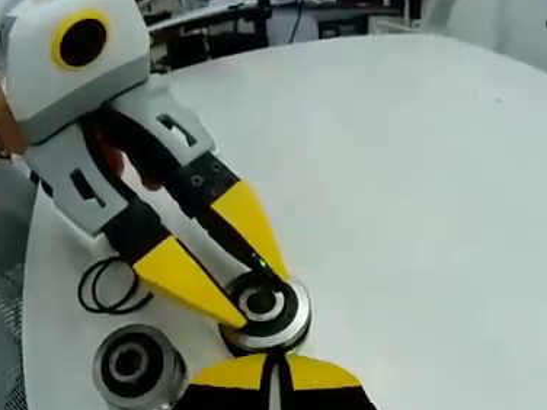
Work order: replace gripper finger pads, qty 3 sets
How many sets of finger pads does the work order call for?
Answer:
3 sets
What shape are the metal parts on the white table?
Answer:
They're round, with a ring-shaped face and a hole in the centre.
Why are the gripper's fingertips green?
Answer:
They aren't green, the fingertips are yellow.
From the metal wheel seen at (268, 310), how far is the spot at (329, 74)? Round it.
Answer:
about 16 inches
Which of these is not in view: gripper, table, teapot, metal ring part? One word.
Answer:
Teapot
